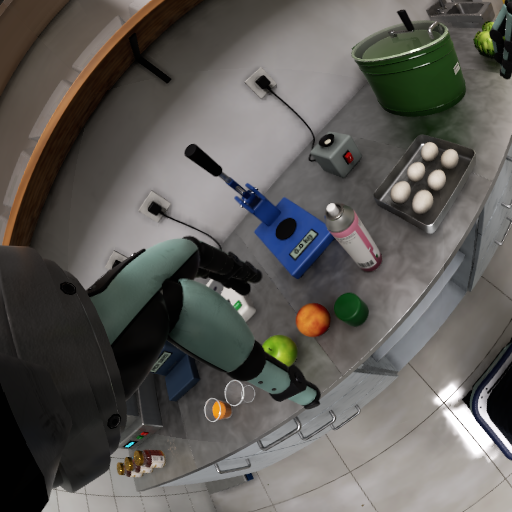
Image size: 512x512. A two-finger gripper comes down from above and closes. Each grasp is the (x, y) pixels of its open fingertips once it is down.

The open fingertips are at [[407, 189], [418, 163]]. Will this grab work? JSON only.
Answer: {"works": false, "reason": "blocked"}

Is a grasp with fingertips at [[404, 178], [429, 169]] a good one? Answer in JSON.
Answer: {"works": true}

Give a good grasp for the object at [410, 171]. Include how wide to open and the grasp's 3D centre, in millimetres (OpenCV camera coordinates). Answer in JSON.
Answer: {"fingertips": [[403, 183], [432, 168]], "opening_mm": 84, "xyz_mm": [375, -186, 444]}

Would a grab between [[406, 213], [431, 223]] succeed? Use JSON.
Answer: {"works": false, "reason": "slips"}

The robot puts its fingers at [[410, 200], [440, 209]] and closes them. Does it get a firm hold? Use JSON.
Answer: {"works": true}

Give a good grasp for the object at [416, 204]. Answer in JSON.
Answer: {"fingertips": [[407, 204], [440, 209]]}

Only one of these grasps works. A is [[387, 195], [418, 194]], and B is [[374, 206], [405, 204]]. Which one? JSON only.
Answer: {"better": "A", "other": "slips"}

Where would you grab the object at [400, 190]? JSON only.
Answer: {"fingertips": [[388, 203], [415, 188]]}

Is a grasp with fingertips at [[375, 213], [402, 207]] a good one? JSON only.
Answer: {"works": false, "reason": "blocked"}

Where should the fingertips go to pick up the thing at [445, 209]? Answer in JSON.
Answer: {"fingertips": [[439, 209], [451, 221]]}

